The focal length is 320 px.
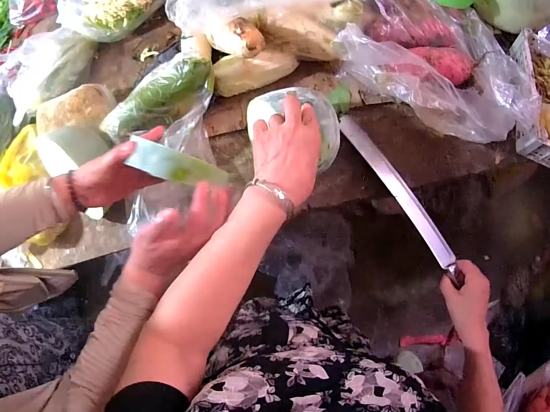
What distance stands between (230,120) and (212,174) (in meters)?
0.245

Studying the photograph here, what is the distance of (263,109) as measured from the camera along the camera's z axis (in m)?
0.428

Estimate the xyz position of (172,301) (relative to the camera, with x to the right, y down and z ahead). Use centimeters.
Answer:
(-10.5, 10.4, 31.5)

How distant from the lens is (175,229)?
0.342m

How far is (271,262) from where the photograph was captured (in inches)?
47.84

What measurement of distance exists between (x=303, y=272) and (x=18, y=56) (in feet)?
3.776

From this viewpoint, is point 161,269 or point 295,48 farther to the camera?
point 295,48

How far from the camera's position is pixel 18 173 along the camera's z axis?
0.546 metres

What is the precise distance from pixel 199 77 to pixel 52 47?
0.458 m

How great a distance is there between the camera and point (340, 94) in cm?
54.8

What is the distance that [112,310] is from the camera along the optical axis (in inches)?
13.71

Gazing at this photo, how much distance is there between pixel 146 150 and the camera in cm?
33.8

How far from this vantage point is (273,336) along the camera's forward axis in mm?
425

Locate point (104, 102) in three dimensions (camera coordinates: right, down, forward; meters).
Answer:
(-0.345, -0.216, 0.561)

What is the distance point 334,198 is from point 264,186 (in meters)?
0.236

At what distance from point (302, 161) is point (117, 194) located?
0.275 meters

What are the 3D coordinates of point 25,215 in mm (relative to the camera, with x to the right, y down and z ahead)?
(-333, 18, 331)

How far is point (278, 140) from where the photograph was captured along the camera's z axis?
0.353 metres

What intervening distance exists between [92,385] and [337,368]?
0.280 metres
